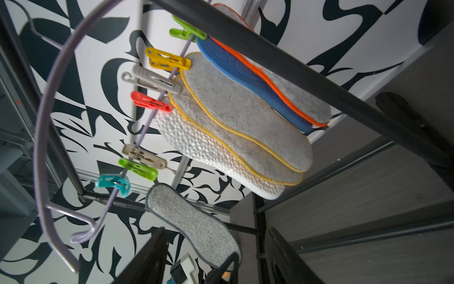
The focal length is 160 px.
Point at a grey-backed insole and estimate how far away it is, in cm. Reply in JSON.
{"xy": [210, 238], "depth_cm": 35.3}
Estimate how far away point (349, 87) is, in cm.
46.6
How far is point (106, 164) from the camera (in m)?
0.79
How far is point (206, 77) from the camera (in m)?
0.21
